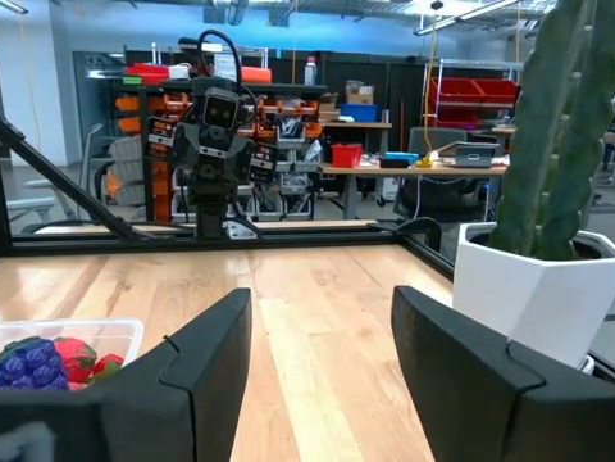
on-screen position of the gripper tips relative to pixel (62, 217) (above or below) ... below
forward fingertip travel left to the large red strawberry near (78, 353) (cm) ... 18.9
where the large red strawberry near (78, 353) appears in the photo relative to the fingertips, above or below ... below
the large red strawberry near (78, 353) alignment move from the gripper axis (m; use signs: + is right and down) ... (-0.178, 0.158)
